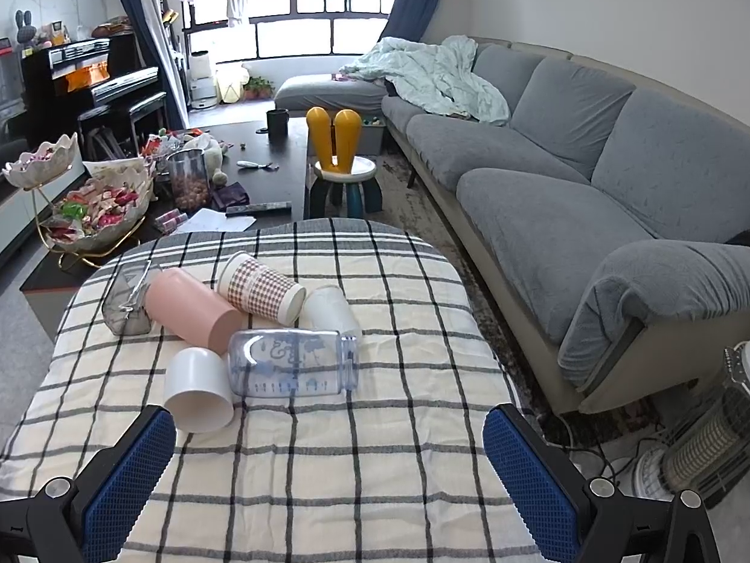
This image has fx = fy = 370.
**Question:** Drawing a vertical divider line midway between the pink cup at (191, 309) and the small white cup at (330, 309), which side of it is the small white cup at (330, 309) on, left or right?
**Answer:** right

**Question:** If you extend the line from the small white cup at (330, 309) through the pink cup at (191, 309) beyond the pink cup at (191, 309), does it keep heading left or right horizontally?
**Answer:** left

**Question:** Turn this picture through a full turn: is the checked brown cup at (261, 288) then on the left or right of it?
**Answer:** left

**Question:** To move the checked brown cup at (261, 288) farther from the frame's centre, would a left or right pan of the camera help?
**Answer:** right

